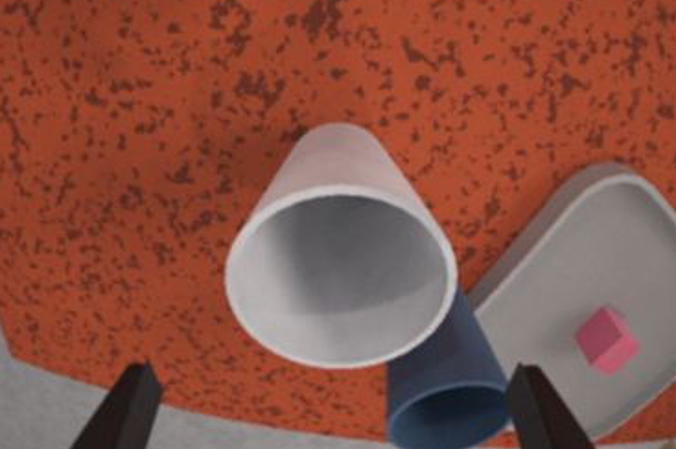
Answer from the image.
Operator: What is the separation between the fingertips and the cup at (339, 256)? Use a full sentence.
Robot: From the fingertips, the distance to the cup at (339, 256) comes to 0.123 m.
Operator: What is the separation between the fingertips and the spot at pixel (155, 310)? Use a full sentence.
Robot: From the fingertips, the distance to the spot at pixel (155, 310) comes to 0.243 m.
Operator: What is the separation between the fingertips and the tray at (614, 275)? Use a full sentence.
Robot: From the fingertips, the distance to the tray at (614, 275) comes to 0.286 m.
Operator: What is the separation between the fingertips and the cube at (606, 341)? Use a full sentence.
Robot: From the fingertips, the distance to the cube at (606, 341) comes to 0.284 m.
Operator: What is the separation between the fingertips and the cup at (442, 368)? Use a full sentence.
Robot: From the fingertips, the distance to the cup at (442, 368) comes to 0.100 m.
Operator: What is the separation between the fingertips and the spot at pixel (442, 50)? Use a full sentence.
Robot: From the fingertips, the distance to the spot at pixel (442, 50) comes to 0.181 m.
